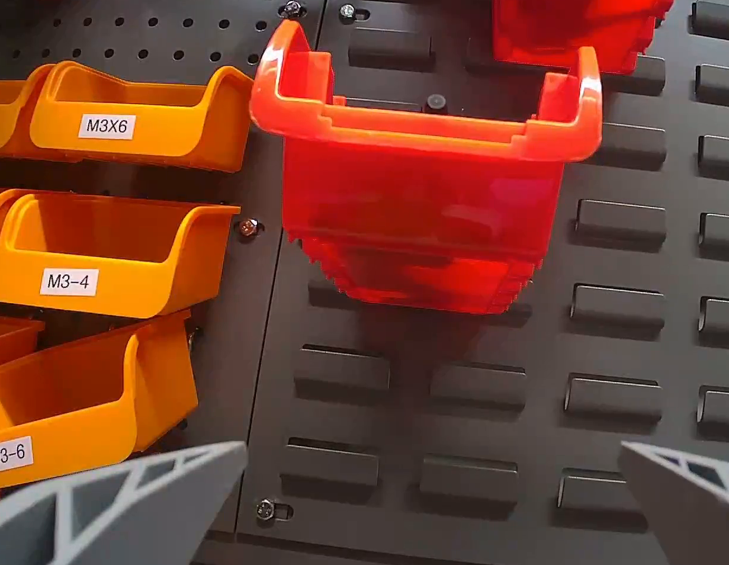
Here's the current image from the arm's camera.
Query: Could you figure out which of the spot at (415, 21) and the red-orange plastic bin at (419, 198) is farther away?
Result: spot at (415, 21)
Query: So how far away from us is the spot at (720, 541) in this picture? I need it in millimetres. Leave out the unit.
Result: 76
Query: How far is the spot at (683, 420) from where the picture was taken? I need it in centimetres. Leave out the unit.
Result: 28.5
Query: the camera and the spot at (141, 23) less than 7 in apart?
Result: No
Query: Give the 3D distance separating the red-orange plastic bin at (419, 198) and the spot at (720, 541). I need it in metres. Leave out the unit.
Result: 0.121
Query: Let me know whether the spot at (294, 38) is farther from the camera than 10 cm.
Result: Yes
